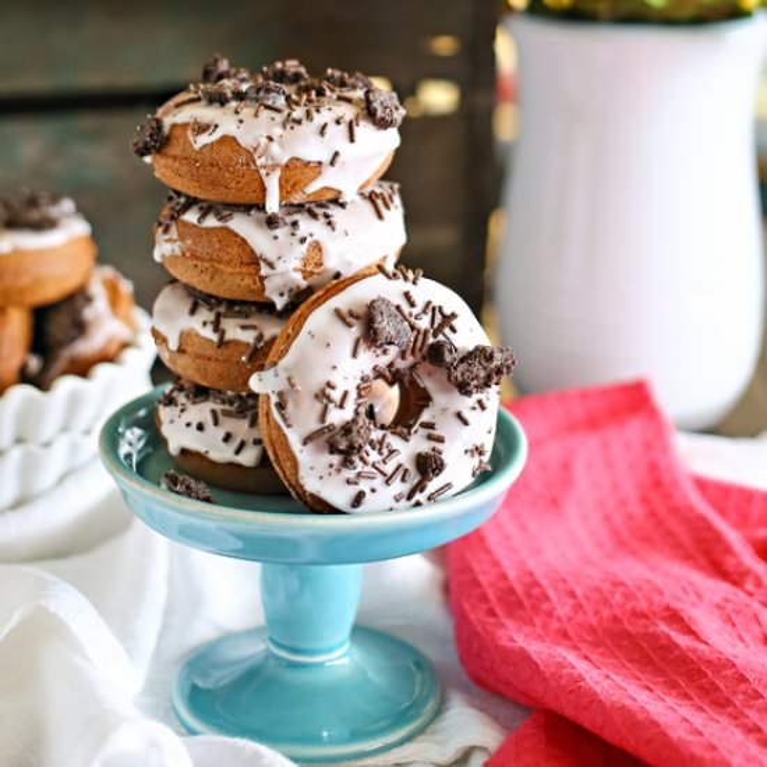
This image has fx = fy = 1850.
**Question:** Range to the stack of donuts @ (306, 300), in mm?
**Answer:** 552 millimeters

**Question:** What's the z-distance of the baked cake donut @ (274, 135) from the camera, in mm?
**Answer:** 536 millimeters

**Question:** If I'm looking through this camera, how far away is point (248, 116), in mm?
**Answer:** 539 millimeters

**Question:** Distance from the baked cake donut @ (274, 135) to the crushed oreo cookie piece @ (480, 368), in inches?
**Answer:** 3.6 inches

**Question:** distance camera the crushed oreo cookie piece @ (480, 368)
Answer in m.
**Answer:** 0.536 meters

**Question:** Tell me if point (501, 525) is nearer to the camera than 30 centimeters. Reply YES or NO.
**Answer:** NO

